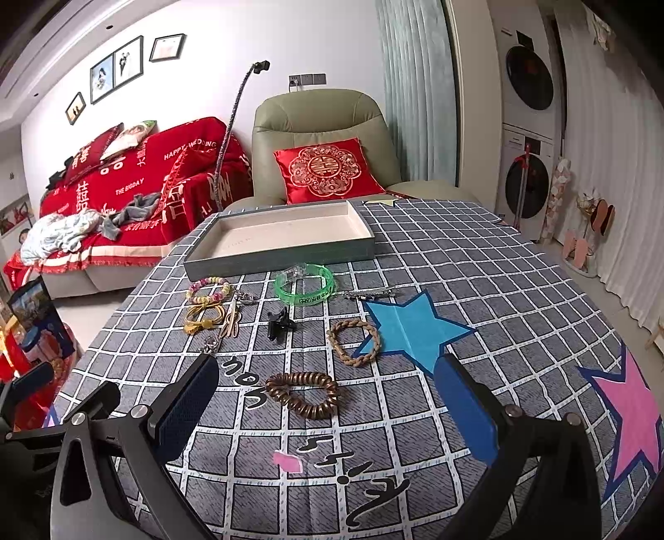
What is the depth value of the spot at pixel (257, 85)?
136 centimetres
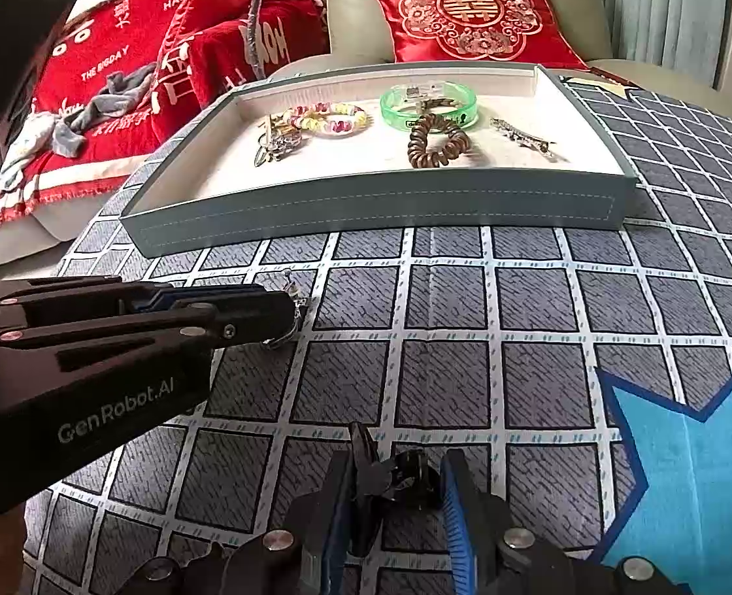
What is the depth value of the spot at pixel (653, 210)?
20 centimetres
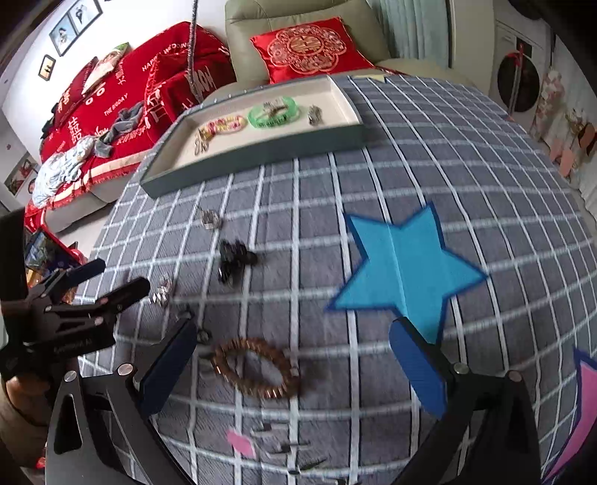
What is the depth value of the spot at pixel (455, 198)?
17 centimetres
